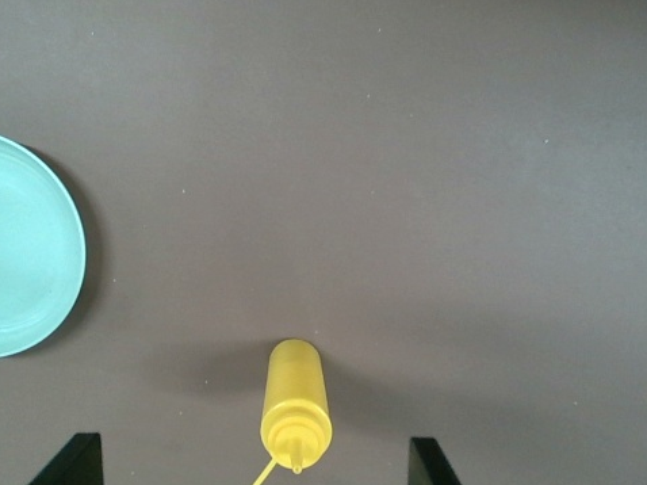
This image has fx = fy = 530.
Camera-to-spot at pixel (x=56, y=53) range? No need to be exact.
433 mm
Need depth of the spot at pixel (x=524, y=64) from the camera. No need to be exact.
455 mm
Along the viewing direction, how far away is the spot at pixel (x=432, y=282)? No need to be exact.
478 mm
